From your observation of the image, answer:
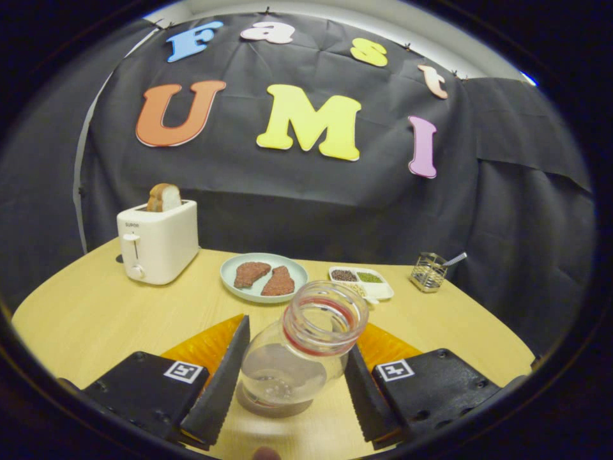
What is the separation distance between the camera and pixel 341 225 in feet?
2.29

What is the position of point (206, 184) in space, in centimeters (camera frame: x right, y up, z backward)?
(-29.6, 15.9, -56.4)

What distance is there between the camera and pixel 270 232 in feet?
2.12

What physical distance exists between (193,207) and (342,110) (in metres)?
0.61

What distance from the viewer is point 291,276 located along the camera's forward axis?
46.8cm

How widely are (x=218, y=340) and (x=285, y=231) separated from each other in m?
0.56

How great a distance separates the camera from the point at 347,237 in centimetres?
71.6

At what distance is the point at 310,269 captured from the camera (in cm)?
56.6

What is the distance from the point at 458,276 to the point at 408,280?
616 mm

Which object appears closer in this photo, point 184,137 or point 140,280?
point 140,280

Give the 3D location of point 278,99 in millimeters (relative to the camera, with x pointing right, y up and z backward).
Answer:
(-82, 500, -562)

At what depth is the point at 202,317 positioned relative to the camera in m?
0.29

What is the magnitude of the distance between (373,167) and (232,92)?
572 millimetres

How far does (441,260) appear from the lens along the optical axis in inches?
20.56

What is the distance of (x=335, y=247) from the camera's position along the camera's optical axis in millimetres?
716

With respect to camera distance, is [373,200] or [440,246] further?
[440,246]

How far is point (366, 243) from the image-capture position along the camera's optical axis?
0.74 metres

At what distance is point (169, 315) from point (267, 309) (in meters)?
0.18

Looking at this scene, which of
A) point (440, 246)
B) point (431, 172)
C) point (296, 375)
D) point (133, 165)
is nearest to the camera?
point (296, 375)

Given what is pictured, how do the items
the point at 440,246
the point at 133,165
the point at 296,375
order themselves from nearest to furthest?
the point at 296,375 → the point at 133,165 → the point at 440,246

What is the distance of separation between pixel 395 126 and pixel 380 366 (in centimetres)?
87.6

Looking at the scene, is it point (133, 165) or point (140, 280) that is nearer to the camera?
point (140, 280)

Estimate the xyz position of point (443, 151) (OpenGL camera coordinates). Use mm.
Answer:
(640, 421, -749)
